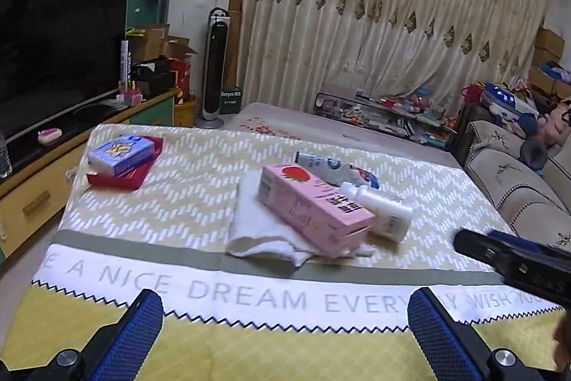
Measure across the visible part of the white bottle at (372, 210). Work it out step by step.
True size ≈ 7.5 cm
Opposite edges: (347, 196), (408, 230)
Apparent size = √((408 − 347)² + (230 − 196)²) = 70 px
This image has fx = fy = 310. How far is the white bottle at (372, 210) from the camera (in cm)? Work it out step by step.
Depth = focal length × true size / apparent size = 310 × 7.5 / 70 = 33.2 cm
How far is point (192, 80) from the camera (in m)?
2.26
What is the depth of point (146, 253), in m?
0.26
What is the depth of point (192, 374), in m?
0.17
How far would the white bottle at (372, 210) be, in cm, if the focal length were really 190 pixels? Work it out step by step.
Depth = focal length × true size / apparent size = 190 × 7.5 / 70 = 20.4 cm
